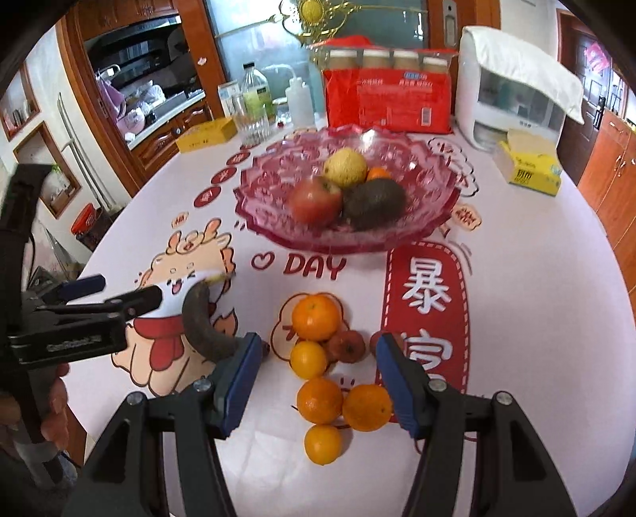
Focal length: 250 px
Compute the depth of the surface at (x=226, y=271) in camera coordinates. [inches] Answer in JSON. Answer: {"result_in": 11.6}
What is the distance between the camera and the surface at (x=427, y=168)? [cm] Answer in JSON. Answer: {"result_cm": 28.8}
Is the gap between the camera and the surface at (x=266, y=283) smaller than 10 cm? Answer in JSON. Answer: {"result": false}
